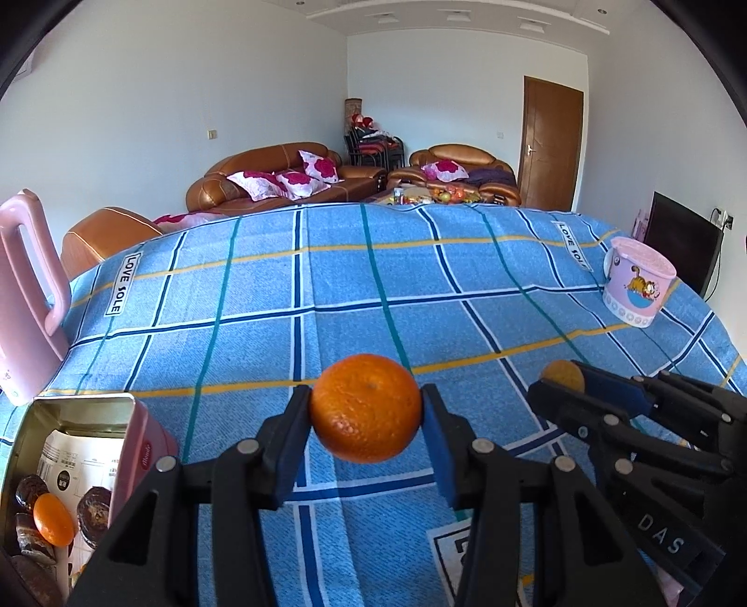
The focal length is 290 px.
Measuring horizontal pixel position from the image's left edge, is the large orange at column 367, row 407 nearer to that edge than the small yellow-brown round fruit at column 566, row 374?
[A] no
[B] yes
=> B
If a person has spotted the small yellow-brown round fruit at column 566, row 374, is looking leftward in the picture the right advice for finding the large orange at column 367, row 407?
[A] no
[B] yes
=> B
